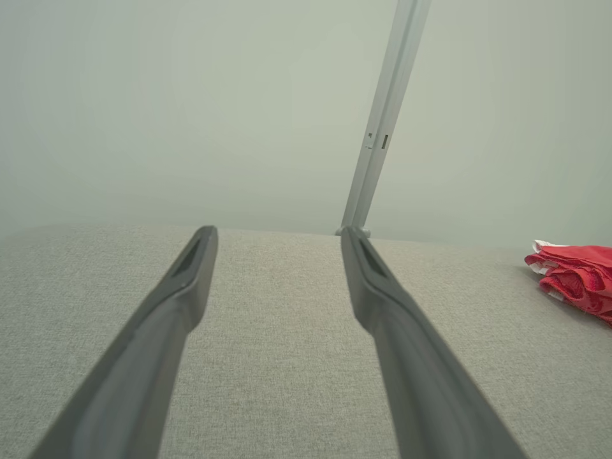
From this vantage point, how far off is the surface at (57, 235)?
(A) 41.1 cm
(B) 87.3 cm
A
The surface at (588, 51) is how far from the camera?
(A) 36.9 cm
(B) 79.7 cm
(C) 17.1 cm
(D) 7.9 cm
B
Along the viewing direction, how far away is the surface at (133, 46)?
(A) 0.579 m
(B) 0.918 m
A
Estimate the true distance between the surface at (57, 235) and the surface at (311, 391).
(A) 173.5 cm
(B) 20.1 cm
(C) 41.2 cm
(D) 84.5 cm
C
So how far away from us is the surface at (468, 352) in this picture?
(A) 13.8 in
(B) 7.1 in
A
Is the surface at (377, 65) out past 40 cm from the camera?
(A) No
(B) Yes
B
